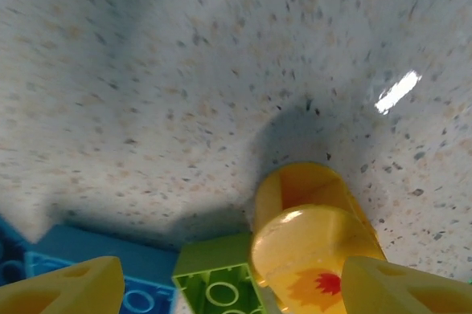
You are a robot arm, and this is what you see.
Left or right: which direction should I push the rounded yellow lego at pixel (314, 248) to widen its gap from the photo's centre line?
right
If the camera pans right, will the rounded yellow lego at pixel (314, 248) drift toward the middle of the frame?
yes
